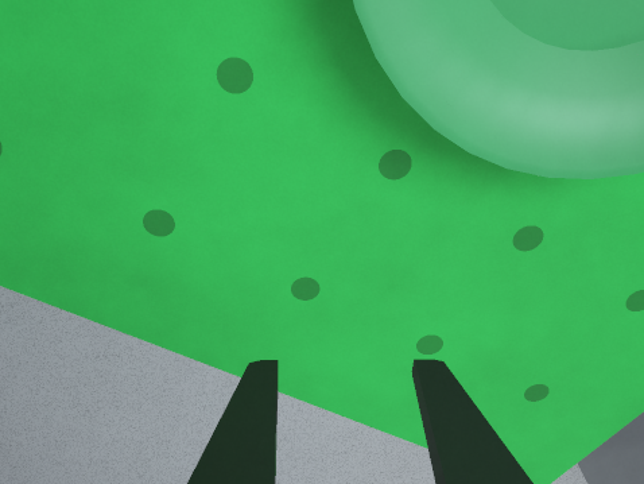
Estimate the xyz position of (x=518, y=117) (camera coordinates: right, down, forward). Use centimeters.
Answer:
(5.5, -3.5, 15.6)

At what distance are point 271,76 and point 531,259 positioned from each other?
113mm

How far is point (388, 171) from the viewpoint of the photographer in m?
0.18

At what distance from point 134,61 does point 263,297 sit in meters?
0.09

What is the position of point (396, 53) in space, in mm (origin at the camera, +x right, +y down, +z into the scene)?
(19, -48, 140)

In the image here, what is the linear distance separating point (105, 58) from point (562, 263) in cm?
16.7

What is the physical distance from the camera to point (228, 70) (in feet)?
0.52

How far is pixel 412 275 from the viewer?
0.663ft

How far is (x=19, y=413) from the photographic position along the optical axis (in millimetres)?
1341

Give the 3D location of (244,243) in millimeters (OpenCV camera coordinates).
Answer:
(-27, 0, 191)

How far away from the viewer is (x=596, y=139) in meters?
0.16

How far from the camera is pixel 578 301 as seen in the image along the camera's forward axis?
0.21m

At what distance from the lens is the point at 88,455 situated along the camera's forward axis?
1437 mm

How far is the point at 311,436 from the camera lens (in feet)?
4.72

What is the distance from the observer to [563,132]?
0.520ft
